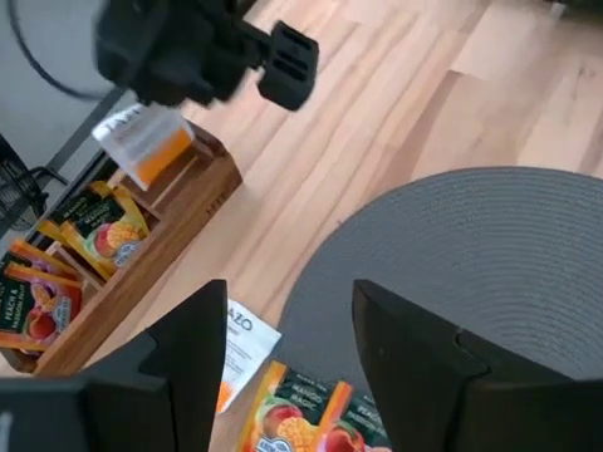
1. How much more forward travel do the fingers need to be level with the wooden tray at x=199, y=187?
about 24.5 cm
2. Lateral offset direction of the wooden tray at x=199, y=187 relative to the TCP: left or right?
left
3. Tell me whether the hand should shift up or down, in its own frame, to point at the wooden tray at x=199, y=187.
down
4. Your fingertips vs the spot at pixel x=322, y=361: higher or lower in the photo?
higher
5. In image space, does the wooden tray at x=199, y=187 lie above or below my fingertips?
above
